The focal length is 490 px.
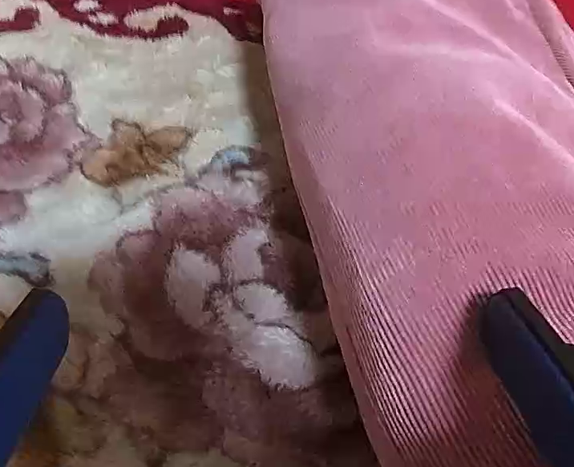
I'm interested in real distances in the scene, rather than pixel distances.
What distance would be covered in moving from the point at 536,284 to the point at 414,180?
4.6 cm

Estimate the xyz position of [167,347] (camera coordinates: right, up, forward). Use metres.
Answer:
(-0.042, -0.041, 0.168)

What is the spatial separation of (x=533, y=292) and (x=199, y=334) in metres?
0.112

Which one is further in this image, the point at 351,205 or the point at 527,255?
the point at 351,205

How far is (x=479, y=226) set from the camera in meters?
0.127

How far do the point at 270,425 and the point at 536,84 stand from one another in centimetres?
15.8

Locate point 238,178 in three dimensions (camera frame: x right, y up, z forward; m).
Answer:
(-0.022, 0.025, 0.221)

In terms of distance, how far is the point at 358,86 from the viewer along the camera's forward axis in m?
0.160

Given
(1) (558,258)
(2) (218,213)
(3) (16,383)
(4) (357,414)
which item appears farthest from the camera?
(2) (218,213)

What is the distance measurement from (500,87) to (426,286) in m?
0.082

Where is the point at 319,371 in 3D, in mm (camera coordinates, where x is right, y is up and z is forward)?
(12, -49, 171)

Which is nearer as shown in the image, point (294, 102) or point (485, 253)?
point (485, 253)

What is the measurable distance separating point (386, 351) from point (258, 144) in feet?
0.469

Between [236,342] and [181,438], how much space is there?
4.1 centimetres

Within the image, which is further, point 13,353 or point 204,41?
point 204,41

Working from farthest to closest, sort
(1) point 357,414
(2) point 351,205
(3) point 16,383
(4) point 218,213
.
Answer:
(4) point 218,213 > (1) point 357,414 > (2) point 351,205 > (3) point 16,383

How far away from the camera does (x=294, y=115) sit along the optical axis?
17.2 cm

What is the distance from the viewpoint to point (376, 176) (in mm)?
143

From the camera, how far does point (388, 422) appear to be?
0.115 m

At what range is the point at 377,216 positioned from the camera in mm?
138

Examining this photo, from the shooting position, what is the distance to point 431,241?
128 millimetres

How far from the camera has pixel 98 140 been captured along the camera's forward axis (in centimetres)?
22.2

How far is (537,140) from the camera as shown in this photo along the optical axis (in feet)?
0.460
